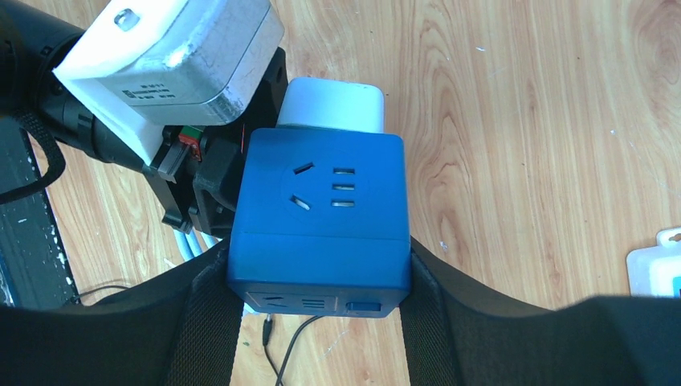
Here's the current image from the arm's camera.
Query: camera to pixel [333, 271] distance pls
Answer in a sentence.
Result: It's roughly 0.108 metres from the lens.
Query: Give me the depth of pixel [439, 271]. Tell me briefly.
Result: About 0.097 metres from the camera.
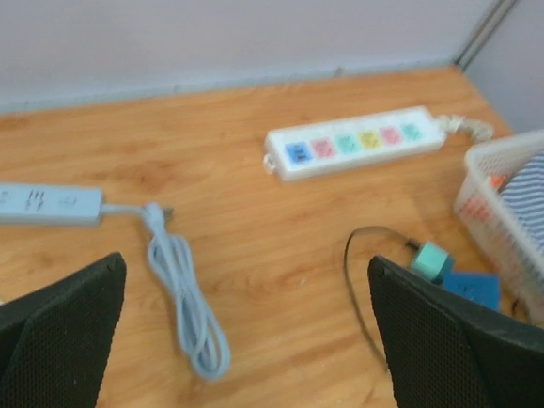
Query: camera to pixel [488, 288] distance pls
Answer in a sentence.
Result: It's roughly 0.477 metres from the lens.
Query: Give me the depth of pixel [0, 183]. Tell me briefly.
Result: About 0.460 metres from the camera.
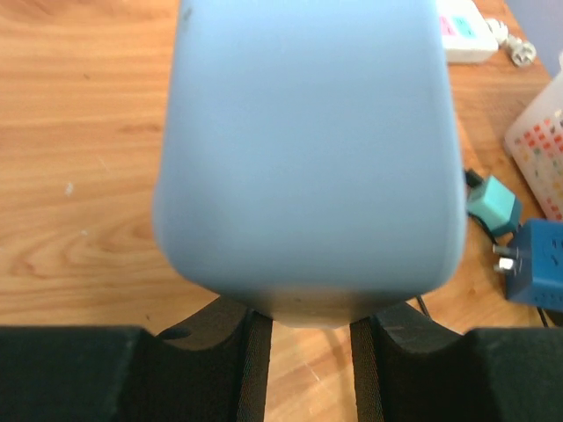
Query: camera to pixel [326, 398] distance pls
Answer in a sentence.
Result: It's roughly 0.225 metres from the lens.
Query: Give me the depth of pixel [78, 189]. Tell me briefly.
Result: About 0.216 metres from the camera.
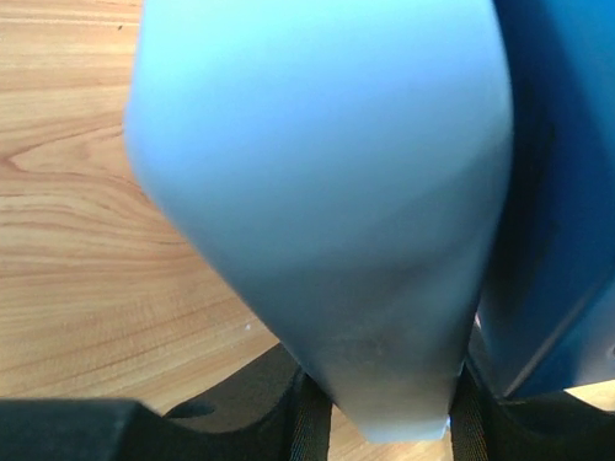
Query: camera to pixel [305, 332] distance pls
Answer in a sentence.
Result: It's roughly 0.062 metres from the lens.
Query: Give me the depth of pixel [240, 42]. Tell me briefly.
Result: About 0.041 metres from the camera.
